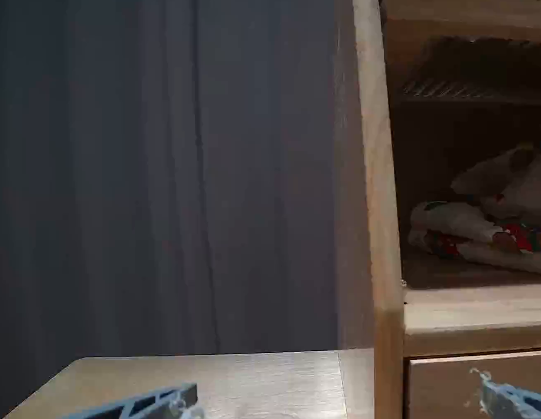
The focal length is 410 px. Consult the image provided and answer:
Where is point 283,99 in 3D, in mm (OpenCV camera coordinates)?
(29, -284, 1077)

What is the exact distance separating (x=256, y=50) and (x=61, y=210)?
66.3 centimetres

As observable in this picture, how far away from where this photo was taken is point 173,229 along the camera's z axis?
112.0 centimetres

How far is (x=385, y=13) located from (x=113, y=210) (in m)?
1.036

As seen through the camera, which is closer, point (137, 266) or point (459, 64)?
point (459, 64)

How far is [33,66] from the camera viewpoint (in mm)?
1121

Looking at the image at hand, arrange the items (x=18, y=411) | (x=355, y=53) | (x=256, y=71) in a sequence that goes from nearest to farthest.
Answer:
(x=355, y=53)
(x=18, y=411)
(x=256, y=71)

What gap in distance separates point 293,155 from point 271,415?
0.773 metres

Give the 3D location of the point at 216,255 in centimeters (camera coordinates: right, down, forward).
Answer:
(-15.1, 11.9, 111.4)

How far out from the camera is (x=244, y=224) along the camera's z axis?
110.2 cm

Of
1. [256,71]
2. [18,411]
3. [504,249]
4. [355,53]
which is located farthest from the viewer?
[256,71]

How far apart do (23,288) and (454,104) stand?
1.225 m

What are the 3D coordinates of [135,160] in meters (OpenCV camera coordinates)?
(-0.351, -0.131, 1.115)

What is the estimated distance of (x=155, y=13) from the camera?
1088 mm

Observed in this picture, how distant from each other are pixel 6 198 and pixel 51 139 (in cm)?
21.1

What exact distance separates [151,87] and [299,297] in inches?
26.19

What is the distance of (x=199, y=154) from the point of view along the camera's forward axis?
1.102 metres

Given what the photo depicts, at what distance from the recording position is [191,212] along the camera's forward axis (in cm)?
111.2

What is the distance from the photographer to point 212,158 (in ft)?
3.609

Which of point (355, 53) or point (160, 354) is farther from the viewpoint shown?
point (160, 354)

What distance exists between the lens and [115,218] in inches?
44.44

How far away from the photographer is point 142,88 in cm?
110.3

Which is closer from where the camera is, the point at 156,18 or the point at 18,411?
the point at 18,411
